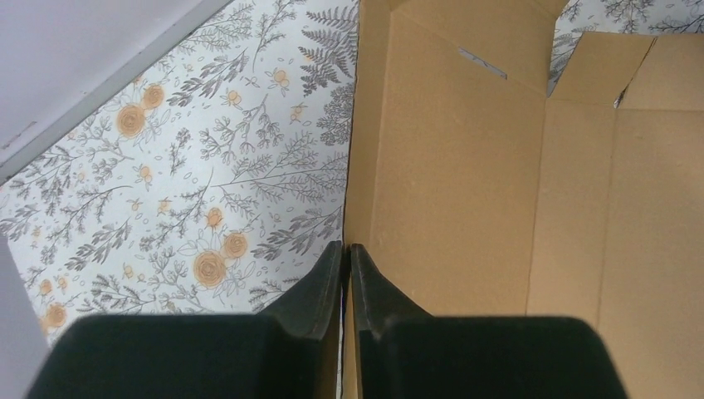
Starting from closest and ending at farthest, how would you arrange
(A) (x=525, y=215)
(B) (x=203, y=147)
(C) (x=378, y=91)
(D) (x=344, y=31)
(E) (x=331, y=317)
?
1. (E) (x=331, y=317)
2. (C) (x=378, y=91)
3. (A) (x=525, y=215)
4. (D) (x=344, y=31)
5. (B) (x=203, y=147)

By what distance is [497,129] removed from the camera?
26.6cm

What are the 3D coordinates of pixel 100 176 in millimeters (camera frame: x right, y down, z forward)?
(-304, -32, 425)

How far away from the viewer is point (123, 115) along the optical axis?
0.421 m

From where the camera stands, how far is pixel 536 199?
30.7cm

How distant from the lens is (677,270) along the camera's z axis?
277 mm

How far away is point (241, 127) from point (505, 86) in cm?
26.3

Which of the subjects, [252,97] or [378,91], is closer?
[378,91]

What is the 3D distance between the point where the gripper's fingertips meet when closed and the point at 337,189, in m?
0.210

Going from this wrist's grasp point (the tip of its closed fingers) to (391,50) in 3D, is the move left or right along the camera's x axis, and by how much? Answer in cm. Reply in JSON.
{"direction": "right", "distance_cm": 2.3}

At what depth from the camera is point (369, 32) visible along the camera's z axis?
0.603ft

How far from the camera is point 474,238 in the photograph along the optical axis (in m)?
0.249

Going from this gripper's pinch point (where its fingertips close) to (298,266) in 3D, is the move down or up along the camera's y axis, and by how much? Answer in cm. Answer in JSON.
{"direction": "down", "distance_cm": 4.5}

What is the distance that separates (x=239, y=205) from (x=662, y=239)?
1.255 ft

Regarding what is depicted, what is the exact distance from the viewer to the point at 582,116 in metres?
0.304

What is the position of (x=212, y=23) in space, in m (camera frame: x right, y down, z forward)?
(-0.159, -0.202, 0.398)

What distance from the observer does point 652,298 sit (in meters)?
0.280

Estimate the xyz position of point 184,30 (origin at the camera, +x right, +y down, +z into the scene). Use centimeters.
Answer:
(-19.6, -20.0, 41.0)

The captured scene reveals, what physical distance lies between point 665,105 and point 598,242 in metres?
0.124

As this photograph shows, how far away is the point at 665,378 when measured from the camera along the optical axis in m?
0.273

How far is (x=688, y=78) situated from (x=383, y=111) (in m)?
0.271

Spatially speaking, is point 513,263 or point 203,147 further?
point 203,147

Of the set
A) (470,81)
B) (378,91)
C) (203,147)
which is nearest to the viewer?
(378,91)

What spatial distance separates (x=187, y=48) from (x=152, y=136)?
0.356ft

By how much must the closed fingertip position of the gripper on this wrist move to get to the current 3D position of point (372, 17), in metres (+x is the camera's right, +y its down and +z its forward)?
(0.012, -0.116, 0.037)

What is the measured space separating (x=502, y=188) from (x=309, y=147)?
190mm
